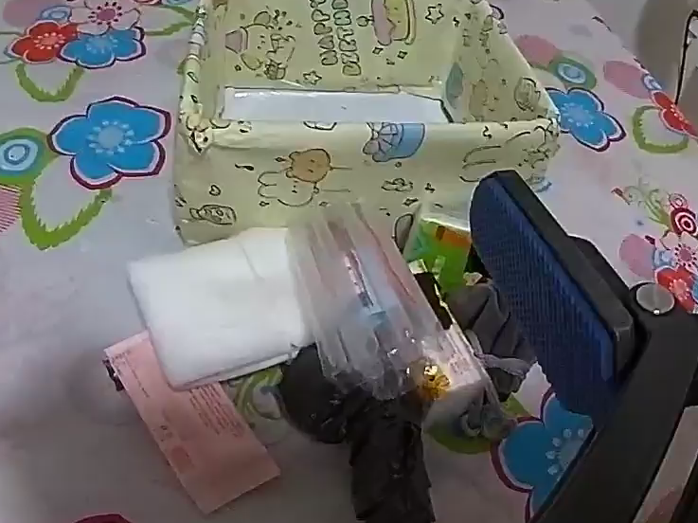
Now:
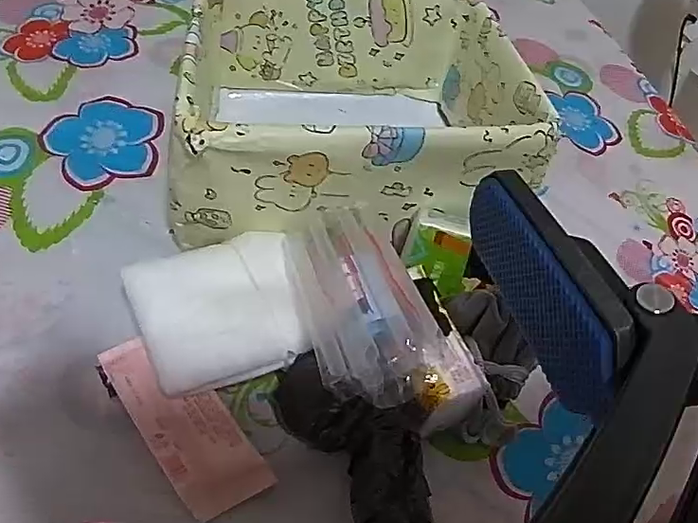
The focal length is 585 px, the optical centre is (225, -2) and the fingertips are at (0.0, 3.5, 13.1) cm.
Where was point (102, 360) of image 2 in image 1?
[109, 354]
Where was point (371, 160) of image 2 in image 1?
[372, 156]
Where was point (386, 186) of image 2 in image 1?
[388, 181]
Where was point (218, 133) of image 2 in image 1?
[221, 130]
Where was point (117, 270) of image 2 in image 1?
[124, 266]
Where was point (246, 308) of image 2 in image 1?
[250, 302]
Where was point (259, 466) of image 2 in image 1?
[262, 457]
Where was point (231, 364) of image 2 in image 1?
[235, 357]
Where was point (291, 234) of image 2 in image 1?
[293, 229]
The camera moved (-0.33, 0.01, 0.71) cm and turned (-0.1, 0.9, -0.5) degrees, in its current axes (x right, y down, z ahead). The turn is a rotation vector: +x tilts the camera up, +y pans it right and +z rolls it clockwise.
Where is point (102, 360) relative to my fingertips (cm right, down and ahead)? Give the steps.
Same point in image 1: (109, 354)
Lens distortion: too large to triangulate
Estimated depth: about 22.9 cm
Right of the camera: about -5.7 cm
Down from the camera: about 16.8 cm
Offset = (right, down, depth) - fingertips = (-5.7, 16.8, 22.9) - (0.0, 3.5, 13.1) = (-5.7, 13.3, 9.8) cm
Between the fingers? no
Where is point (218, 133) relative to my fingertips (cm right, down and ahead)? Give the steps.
Same point in image 1: (221, 130)
Lens distortion: small
Corrected for the turn = (221, 130) rotated by (0.1, -0.9, 0.5) degrees = (211, 129)
Shift in x = 211 - 218 = -7 px, too small to triangulate
Estimated depth: about 25.2 cm
Right of the camera = (x - centre x) * depth / focal length = (218 - 225) * 25.2 / 585 = -0.3 cm
Down from the camera = (y - centre y) * depth / focal length = (133 - (-2)) * 25.2 / 585 = 5.8 cm
Offset = (right, down, depth) - fingertips = (-0.3, 5.8, 25.2) - (0.0, 3.5, 13.1) = (-0.3, 2.3, 12.1) cm
Between the fingers? no
